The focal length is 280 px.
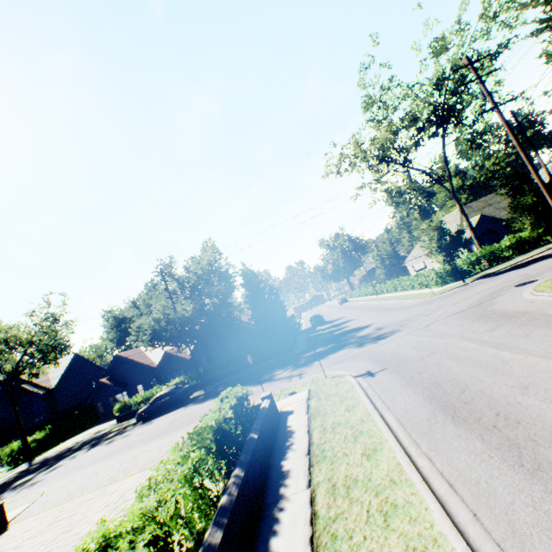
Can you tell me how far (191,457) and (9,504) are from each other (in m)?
17.7

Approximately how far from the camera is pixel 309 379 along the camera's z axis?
555 inches

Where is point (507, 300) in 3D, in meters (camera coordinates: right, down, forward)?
(11.22, 1.19, 13.38)

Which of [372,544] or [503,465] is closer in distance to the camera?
[372,544]

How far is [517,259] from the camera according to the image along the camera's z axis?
23.5 metres

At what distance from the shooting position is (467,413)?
628 cm

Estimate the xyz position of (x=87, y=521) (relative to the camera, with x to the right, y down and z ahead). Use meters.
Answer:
(-6.21, 8.09, 9.10)

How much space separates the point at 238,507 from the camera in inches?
215

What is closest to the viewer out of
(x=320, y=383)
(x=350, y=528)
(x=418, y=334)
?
(x=350, y=528)

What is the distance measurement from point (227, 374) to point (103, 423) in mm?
19596

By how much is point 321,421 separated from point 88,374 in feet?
168

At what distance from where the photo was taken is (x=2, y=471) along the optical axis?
99.0 feet

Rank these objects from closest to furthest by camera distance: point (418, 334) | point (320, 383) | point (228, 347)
point (320, 383) → point (418, 334) → point (228, 347)

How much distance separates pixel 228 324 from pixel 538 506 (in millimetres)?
25209

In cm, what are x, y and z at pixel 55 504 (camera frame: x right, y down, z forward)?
(-967, 1001, 1211)

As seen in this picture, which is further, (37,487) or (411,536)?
(37,487)

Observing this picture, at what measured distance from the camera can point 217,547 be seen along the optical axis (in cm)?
433

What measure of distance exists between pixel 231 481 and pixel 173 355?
111 feet

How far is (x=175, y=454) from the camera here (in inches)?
250

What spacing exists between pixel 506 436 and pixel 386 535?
116 inches

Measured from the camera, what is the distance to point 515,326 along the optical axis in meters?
9.95

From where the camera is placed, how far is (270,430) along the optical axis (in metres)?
9.44

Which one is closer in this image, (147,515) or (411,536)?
(411,536)
